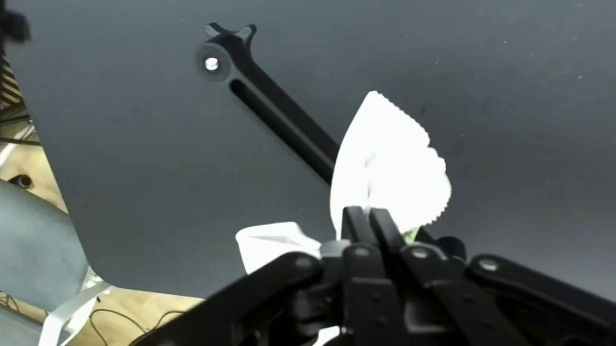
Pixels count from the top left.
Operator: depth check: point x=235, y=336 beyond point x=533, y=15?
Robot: no
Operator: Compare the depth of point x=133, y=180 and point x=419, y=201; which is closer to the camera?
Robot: The closer one is point x=419, y=201.
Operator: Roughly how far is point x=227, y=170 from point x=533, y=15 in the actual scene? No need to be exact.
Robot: roughly 0.40 m
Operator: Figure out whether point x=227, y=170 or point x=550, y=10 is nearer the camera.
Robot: Going with point x=550, y=10.
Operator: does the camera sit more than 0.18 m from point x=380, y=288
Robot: no
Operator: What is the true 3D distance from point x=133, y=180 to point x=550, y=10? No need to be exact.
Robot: Somewhere around 0.57 m.
